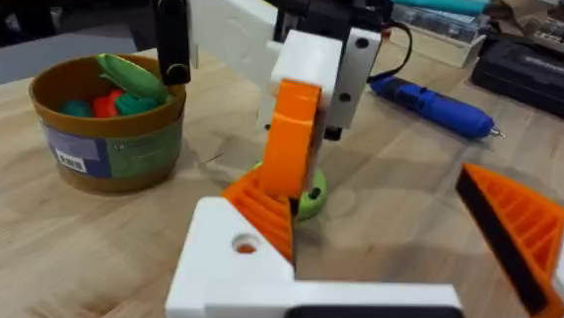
Input: Does the point at (169, 100) fall at a range of less than 850 millimetres from the camera?
[1] No
[2] Yes
Output: 2
Input: Does the point at (440, 249) fall at a range of less than 160 millimetres from the camera?
[1] Yes
[2] No
Output: 2
Input: Does the point at (26, 159) fall at a range of less than 500 millimetres from the camera?
[1] No
[2] Yes
Output: 2
Input: Does the point at (33, 280) fall at a range of less than 120 millimetres from the camera?
[1] Yes
[2] No
Output: 2
Input: Does the point at (3, 297) fall at a range of less than 540 millimetres from the camera?
[1] Yes
[2] No
Output: 1
Input: Does the point at (418, 1) fall at a range of less than 600 millimetres from the camera?
[1] No
[2] Yes
Output: 1
Input: From the camera, how far is the point at (384, 228)?
[1] 126 millimetres
[2] 219 millimetres
[3] 378 millimetres
[4] 653 millimetres
Output: 3
